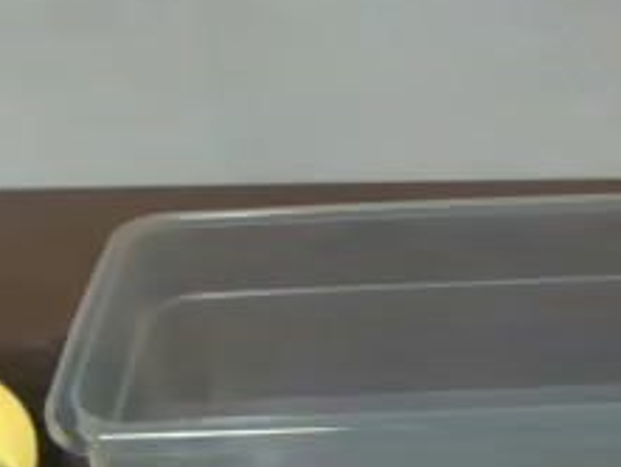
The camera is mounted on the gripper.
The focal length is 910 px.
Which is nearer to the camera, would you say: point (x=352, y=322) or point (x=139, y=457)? Looks like point (x=139, y=457).
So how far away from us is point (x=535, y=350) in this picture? Point (x=535, y=350) sits about 36.5 cm away.
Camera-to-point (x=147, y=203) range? 60.7 cm.
